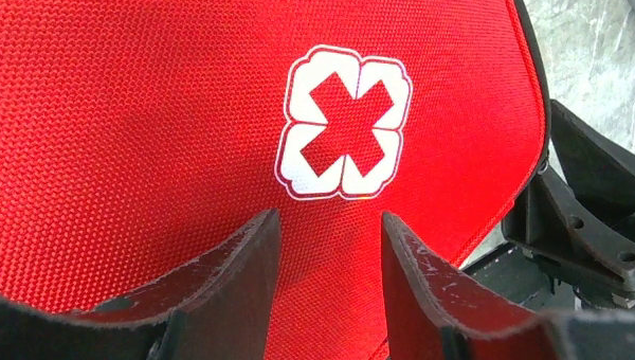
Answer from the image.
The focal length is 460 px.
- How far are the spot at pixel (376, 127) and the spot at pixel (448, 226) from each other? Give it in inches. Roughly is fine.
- 3 in or so.
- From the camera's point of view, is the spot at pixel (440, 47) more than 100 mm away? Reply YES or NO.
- YES
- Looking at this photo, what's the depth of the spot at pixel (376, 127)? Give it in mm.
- Estimated at 174 mm.
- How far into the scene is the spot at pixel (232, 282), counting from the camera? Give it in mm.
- 91 mm or so.
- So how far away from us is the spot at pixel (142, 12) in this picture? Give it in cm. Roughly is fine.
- I'd say 13 cm.
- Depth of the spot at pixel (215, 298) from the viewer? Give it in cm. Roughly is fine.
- I'd say 8 cm.
